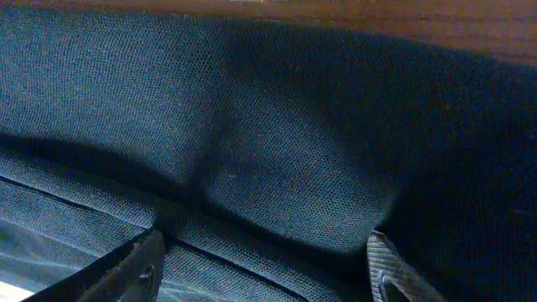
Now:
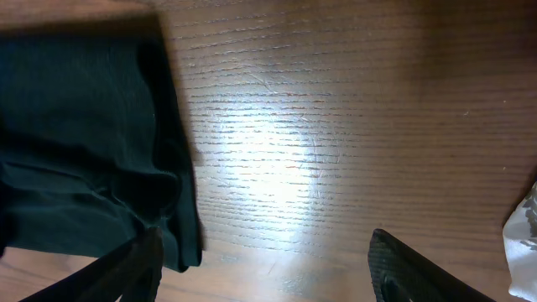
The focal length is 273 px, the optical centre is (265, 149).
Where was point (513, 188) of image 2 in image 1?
out of view
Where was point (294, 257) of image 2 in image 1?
out of view
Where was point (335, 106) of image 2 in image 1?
out of view
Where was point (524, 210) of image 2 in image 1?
out of view
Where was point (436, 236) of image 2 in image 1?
out of view
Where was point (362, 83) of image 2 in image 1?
out of view
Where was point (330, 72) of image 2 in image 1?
out of view
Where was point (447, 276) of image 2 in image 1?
on the gripper
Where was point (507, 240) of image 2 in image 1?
out of view
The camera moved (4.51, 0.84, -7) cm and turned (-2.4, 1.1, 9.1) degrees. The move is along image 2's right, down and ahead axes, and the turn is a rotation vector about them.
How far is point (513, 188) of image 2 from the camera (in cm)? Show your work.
Same point in image 1: out of view, so can't triangulate
Depth by eye ≈ 14.7 cm
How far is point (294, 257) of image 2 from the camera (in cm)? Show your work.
Same point in image 1: out of view, so can't triangulate
Depth by eye ≈ 20.7 cm
